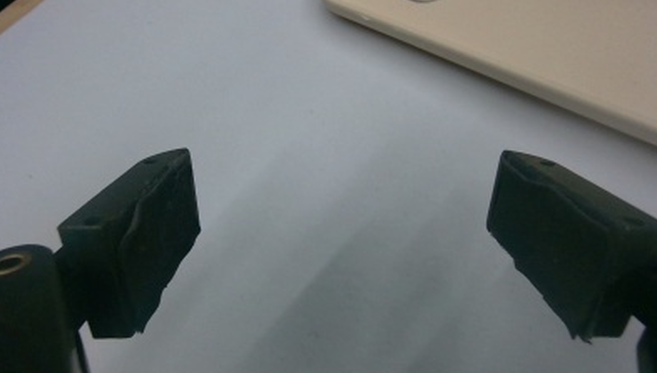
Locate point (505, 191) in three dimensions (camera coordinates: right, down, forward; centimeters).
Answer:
(4.4, 0.1, 9.1)

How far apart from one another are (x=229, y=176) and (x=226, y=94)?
0.154 feet

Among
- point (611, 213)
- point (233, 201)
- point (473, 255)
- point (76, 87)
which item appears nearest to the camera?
point (611, 213)

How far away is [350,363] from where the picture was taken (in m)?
0.111

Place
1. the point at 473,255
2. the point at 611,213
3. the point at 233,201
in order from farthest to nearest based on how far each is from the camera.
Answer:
1. the point at 233,201
2. the point at 473,255
3. the point at 611,213

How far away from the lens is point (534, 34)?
0.148 m

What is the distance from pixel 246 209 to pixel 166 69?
0.105 m

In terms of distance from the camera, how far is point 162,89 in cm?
18.5

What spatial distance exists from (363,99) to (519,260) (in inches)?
3.63

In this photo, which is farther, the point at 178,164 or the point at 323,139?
the point at 323,139

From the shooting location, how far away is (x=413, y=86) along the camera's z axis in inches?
6.03

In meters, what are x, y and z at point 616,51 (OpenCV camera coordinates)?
(0.107, -0.050, 0.136)

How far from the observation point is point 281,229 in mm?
136

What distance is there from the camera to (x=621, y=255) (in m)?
0.065

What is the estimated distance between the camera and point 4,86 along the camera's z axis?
222 millimetres

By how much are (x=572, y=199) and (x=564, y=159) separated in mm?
63

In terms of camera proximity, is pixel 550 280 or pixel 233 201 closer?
pixel 550 280

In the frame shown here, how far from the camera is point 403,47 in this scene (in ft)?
0.538

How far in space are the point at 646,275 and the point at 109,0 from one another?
0.313 meters

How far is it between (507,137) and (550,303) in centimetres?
7.2

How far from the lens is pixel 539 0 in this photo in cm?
15.5

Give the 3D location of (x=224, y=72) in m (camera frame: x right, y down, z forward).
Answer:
(-0.053, -0.058, 0.181)

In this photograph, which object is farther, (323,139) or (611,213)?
(323,139)
